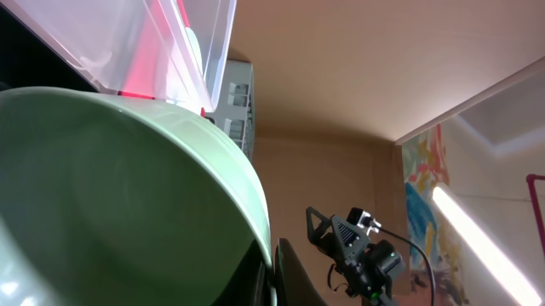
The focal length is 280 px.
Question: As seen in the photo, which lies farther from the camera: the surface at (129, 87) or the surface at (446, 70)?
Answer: That would be the surface at (446, 70).

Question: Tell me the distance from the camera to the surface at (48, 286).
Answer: I'd estimate 11.9 centimetres.

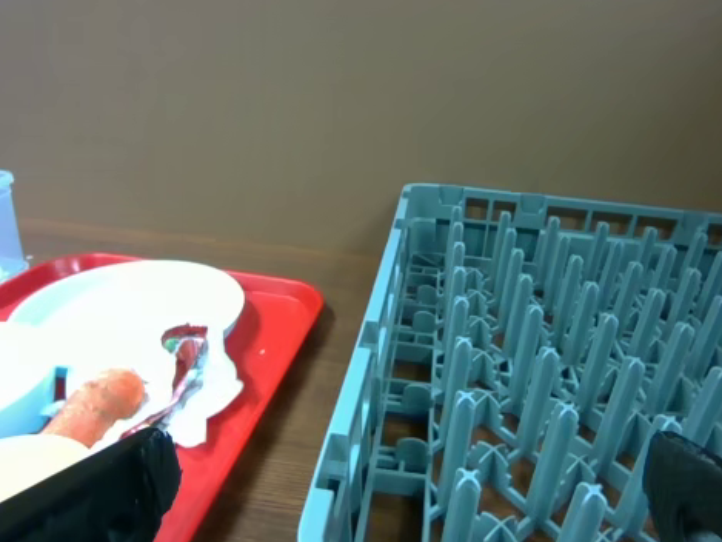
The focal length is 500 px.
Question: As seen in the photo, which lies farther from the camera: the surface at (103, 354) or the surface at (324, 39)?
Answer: That would be the surface at (324, 39).

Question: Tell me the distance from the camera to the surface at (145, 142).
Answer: I'd estimate 62.8 centimetres.

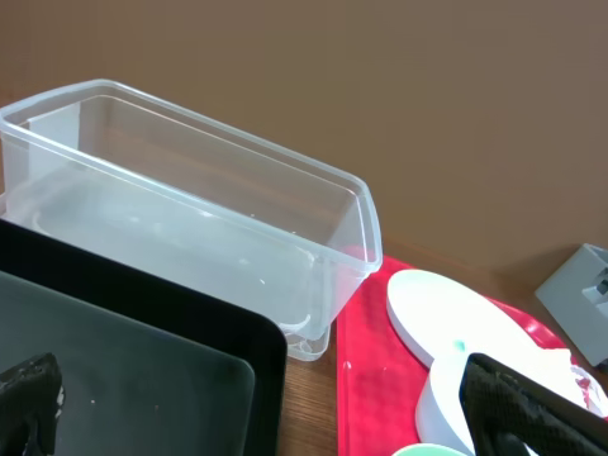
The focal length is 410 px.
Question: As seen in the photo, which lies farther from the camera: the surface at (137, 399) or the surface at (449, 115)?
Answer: That would be the surface at (449, 115).

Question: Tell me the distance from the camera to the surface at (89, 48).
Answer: I'd estimate 54.1 centimetres.

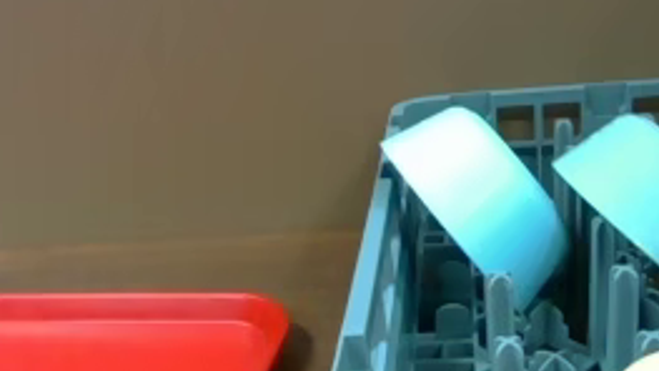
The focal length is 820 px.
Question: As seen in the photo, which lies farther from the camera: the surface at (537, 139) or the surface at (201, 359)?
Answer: That would be the surface at (537, 139).

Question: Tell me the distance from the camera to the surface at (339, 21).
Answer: I'd estimate 58.6 centimetres.

